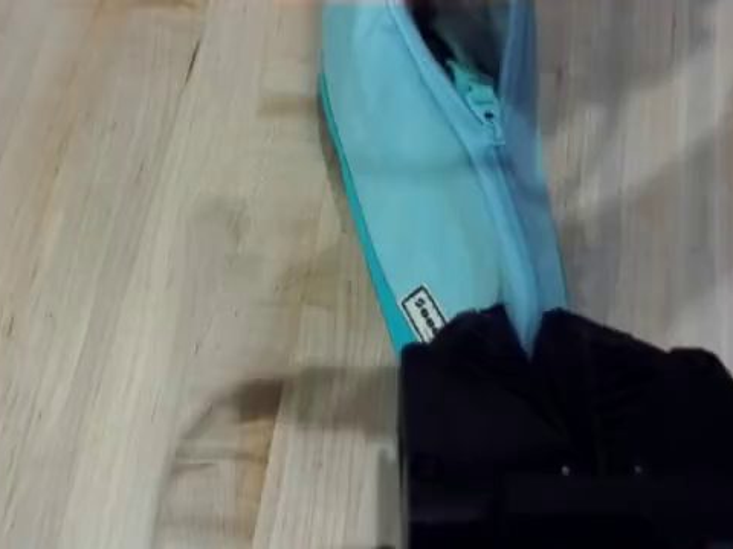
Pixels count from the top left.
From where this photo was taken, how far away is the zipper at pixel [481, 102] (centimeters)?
19.7 centimeters
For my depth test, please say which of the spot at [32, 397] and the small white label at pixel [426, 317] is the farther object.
The spot at [32, 397]
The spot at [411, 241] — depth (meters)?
0.216 meters
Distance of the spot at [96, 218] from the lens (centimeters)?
30.8 centimeters
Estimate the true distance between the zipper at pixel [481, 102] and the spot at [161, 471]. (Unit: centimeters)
22.2 centimeters
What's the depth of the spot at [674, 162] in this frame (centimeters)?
29.5 centimeters
